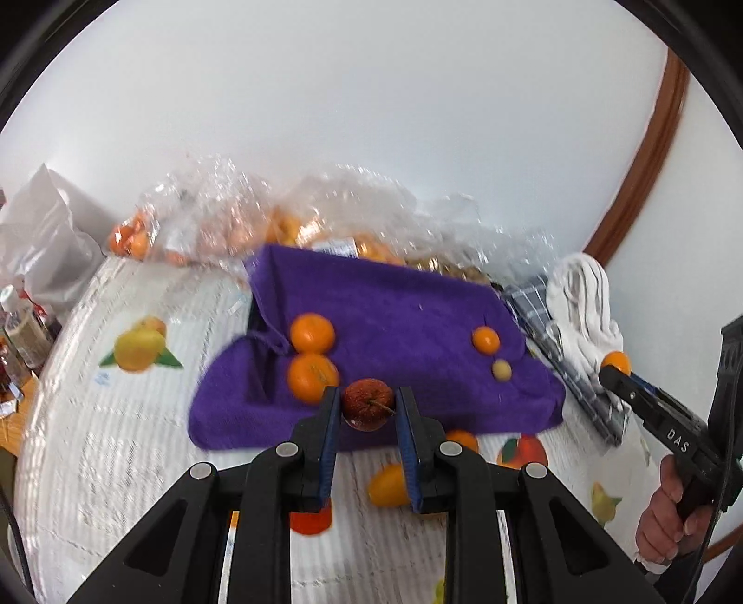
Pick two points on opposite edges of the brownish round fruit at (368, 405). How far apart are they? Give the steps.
Actual size ≈ 2.3 cm
Edges: (368, 378), (368, 431)
Size in the image = 431 - 378 = 53 px
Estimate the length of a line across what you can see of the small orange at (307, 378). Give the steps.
Actual size ≈ 3.8 cm
Edges: (292, 393), (328, 359)
Size in the image = sqrt((328 - 292)^2 + (393 - 359)^2) = 50 px
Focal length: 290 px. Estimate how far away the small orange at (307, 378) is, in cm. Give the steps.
Depth = focal length * actual size / size in the image = 290 * 3.8 / 50 = 22.0 cm
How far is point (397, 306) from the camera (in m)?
0.352
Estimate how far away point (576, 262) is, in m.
0.404
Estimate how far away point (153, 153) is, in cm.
27.7
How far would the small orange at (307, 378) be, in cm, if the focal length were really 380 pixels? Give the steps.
Depth = focal length * actual size / size in the image = 380 * 3.8 / 50 = 28.9 cm
